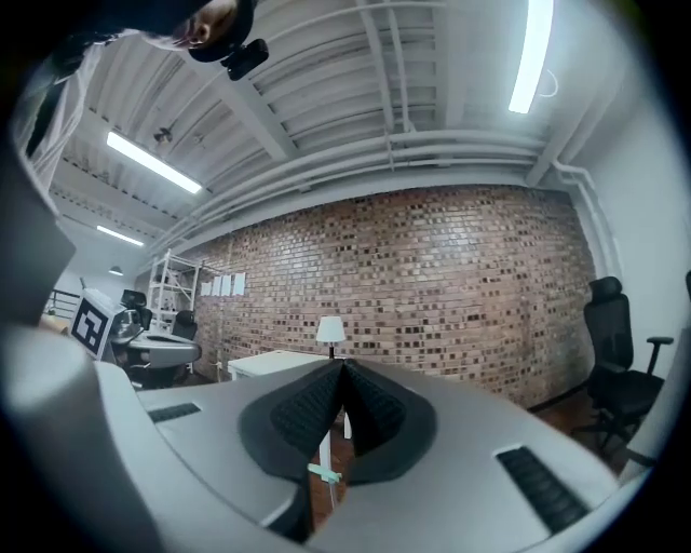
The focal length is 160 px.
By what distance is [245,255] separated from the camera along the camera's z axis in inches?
73.24

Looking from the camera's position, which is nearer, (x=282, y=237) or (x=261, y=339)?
(x=261, y=339)

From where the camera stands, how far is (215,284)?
193.8 centimetres

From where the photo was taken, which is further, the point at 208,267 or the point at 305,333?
the point at 208,267

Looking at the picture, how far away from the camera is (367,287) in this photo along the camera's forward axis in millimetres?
1365

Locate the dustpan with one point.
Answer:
(322, 471)

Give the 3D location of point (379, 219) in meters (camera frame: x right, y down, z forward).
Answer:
(0.317, -0.525, 1.465)

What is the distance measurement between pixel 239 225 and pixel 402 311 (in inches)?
93.75

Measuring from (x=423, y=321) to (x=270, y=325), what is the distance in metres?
1.45

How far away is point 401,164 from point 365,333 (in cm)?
155.3

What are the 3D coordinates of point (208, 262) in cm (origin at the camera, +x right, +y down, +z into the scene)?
(-217.4, -19.4, 210.8)

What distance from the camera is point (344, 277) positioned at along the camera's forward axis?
1.44 m

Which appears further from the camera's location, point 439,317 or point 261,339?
point 261,339

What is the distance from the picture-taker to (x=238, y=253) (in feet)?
6.30

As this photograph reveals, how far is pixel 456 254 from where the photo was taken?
120.2 cm

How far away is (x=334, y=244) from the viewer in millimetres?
1540

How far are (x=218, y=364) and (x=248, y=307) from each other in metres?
0.96

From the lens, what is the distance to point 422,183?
1.41m
